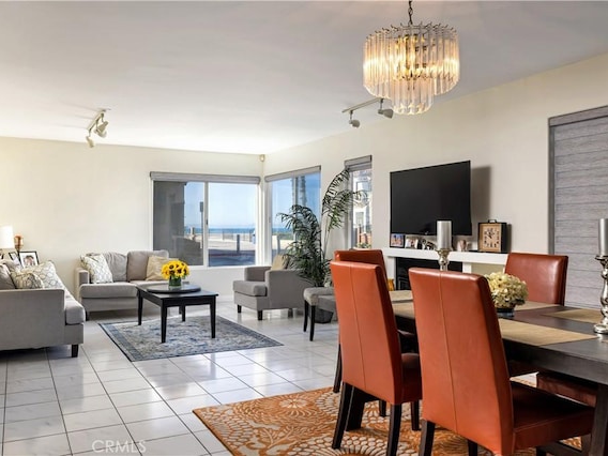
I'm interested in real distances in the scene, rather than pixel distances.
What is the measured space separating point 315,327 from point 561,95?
139 inches

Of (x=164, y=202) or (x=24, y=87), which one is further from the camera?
(x=164, y=202)

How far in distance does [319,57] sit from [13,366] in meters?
3.51

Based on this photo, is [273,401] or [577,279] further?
[577,279]

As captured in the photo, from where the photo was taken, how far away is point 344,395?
2788mm

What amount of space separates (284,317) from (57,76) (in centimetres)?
396

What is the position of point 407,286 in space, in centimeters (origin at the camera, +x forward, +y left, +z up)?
(570, -109, -62)

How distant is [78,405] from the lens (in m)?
3.43

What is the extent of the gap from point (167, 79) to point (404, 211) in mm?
2754

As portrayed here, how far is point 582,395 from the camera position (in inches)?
96.9

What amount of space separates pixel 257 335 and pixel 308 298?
26.8 inches

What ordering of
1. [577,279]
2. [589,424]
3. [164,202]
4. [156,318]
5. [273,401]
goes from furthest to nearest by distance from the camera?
[164,202] > [156,318] > [577,279] > [273,401] > [589,424]

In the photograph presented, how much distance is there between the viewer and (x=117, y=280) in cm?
753

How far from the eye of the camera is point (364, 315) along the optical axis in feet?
8.35

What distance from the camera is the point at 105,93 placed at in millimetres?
4931

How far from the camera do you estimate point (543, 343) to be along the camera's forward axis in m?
2.02

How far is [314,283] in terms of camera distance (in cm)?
668

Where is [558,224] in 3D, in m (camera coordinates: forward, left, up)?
(4.35, -2.03, 0.03)

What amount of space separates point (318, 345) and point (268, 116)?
2547mm

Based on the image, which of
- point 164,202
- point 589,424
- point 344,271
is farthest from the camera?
point 164,202

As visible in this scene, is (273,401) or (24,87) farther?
(24,87)

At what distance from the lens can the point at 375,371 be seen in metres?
2.53

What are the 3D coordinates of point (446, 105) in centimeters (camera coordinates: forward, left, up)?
(535, -141, 121)
